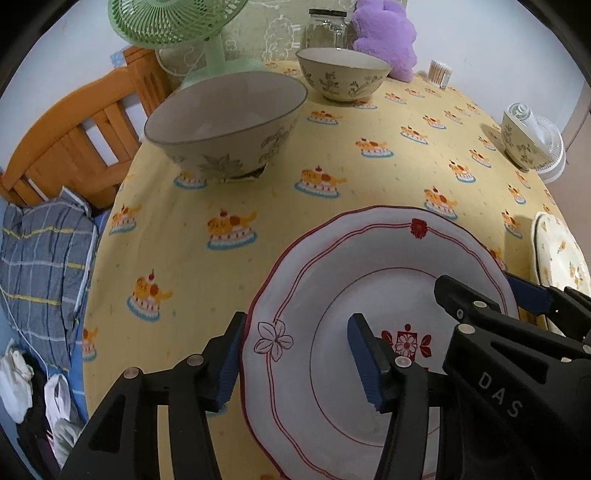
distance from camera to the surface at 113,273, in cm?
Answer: I'd say 14.4 cm.
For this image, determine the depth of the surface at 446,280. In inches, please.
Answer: About 4.4 in from the camera.
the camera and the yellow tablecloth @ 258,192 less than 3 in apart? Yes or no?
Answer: no
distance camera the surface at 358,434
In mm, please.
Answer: It's about 94 mm away.
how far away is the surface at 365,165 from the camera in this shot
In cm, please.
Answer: 19.6 cm or so.
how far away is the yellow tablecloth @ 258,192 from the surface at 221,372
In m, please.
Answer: Straight line: 0.143 m.
